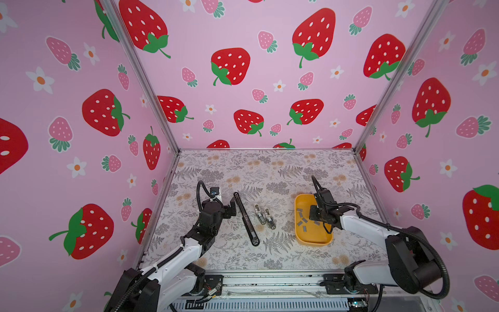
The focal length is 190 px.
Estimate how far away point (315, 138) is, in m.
1.217
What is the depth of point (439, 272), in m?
0.434
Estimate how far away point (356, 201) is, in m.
1.002
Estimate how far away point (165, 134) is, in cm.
113.3
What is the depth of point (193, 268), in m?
0.666
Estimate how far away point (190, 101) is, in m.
1.017
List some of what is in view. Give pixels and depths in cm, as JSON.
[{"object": "black long stapler", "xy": [255, 241], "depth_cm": 85.1}]
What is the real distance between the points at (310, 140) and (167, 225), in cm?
95.1
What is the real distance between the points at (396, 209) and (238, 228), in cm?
77.6
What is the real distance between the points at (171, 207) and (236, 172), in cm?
39.6
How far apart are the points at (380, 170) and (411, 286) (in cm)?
76.4
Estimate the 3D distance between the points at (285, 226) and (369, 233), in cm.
43.2
